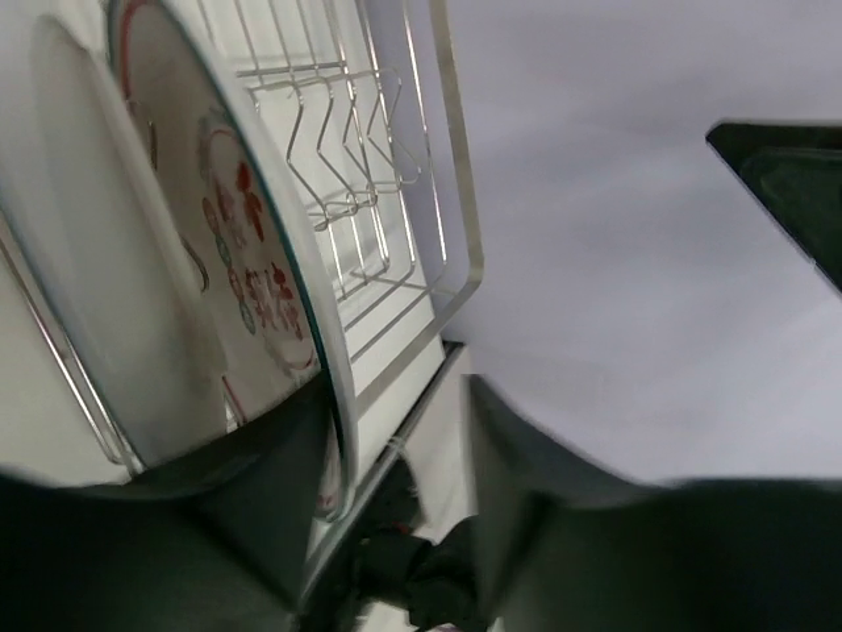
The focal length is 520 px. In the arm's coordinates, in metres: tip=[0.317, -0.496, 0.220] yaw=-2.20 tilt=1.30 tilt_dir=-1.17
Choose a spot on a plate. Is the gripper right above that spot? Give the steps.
Plate: pixel (86, 213)
Going straight down, the gripper lands at: (44, 370)
Gap right in the image: about 0.011 m
Gap up in the image: about 0.078 m
Image right, in the arm's axes = (cos(yaw), sin(yaw)) = (cos(-2.20), sin(-2.20)) = (-0.589, -0.808)
Image up, in the arm's axes = (-sin(yaw), cos(yaw)) = (0.808, -0.589)
Move = gap right * image right + gap up * image up = 0.011 * (-0.589, -0.808) + 0.078 * (0.808, -0.589) = (0.057, -0.055) m
Target = tip + move = (0.317, -0.496) + (0.057, -0.055) = (0.374, -0.551) m
Length of the move = sqrt(0.057^2 + (-0.055)^2) = 0.079 m
Lined up (within 0.02 m)? 0.079 >= 0.02, so no
